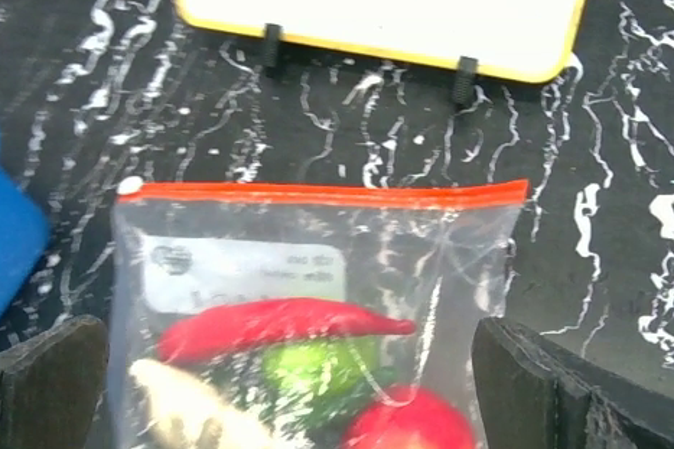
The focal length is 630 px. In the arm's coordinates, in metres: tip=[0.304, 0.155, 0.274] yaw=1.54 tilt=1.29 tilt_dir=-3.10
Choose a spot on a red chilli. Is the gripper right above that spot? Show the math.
Red chilli: at (238, 328)
Where the gripper would land: (384, 432)
Offset right in the image ≈ -0.079 m
Offset up in the image ≈ 0.060 m
Image right, in the arm's axes = (cos(yaw), sin(yaw)) = (cos(1.54), sin(1.54)) = (0.031, 1.000)
Image up, in the arm's axes = (-sin(yaw), cos(yaw)) = (-1.000, 0.031)
Move = offset right × image right + offset up × image up = -0.079 × (0.031, 1.000) + 0.060 × (-1.000, 0.031) = (-0.062, -0.077) m
Goal = tip + move = (0.304, 0.155) + (-0.062, -0.077) = (0.242, 0.078) m
Distance to move = √((-0.062)² + (-0.077)²) = 0.099 m
Lined up (within 0.02 m)? 0.099 ≥ 0.02, so no
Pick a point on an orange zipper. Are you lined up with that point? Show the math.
Orange zipper: at (234, 192)
Where the gripper would land: (384, 432)
Offset right in the image ≈ -0.092 m
Offset up in the image ≈ 0.157 m
Image right, in the arm's axes = (cos(yaw), sin(yaw)) = (cos(1.54), sin(1.54)) = (0.031, 1.000)
Image up, in the arm's axes = (-sin(yaw), cos(yaw)) = (-1.000, 0.031)
Move = offset right × image right + offset up × image up = -0.092 × (0.031, 1.000) + 0.157 × (-1.000, 0.031) = (-0.160, -0.087) m
Goal = tip + move = (0.304, 0.155) + (-0.160, -0.087) = (0.144, 0.068) m
Distance to move = √((-0.160)² + (-0.087)²) = 0.182 m
Lined up (within 0.02 m)? 0.182 ≥ 0.02, so no
